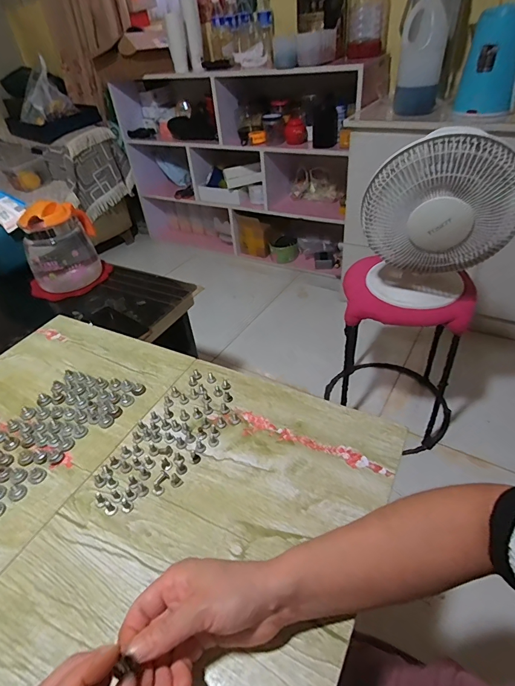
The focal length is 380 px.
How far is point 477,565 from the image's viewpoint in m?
0.305

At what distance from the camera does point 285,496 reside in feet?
1.286

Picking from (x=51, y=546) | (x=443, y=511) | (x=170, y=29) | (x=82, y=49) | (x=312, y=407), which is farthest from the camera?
(x=82, y=49)

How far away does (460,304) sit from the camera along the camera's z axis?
31.26 inches

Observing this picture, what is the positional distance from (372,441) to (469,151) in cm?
47.4

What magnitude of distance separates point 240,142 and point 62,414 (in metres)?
1.370

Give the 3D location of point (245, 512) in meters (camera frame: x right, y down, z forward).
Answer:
(-0.012, 0.169, 0.383)

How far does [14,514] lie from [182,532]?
0.181m

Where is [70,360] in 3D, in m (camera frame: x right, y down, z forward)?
(-0.281, 0.027, 0.577)

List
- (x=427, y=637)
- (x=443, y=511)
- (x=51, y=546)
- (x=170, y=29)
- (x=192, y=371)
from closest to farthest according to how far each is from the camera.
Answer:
(x=443, y=511) → (x=51, y=546) → (x=192, y=371) → (x=427, y=637) → (x=170, y=29)

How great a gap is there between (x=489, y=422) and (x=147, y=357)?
99.3cm

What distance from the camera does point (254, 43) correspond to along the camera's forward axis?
56.75 inches

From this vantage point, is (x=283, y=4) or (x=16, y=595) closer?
(x=16, y=595)

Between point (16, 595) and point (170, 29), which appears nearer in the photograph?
point (16, 595)

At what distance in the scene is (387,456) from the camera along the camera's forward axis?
0.424 meters

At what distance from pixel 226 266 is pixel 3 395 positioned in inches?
51.25

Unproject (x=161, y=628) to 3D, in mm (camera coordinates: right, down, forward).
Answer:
(-65, 195, 263)

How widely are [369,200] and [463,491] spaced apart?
0.529 m

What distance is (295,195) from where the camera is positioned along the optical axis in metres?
1.686

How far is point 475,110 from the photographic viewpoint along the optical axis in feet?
3.713

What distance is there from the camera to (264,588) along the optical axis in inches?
10.96

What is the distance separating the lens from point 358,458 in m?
0.425

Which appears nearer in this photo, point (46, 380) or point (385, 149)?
point (46, 380)
